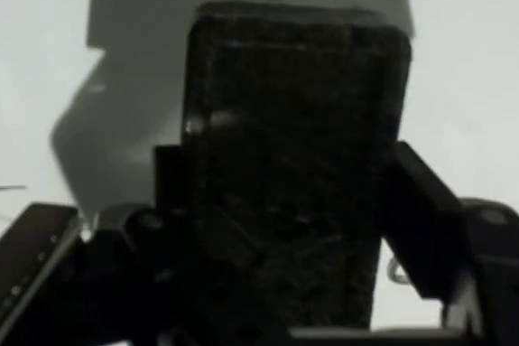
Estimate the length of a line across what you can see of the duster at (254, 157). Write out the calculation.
Actual size ≈ 4.9 cm
Edges: (181, 146), (382, 177)
Apparent size = sqrt((382 - 181)^2 + (177 - 146)^2) = 203 px
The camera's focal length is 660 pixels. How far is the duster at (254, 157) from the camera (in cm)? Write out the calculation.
Depth = focal length * actual size / apparent size = 660 * 4.9 / 203 = 15.9 cm
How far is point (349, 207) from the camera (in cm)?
16.1
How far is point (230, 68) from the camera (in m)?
0.158
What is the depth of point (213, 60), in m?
0.158
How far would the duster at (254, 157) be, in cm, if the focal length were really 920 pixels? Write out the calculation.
Depth = focal length * actual size / apparent size = 920 * 4.9 / 203 = 22.2 cm
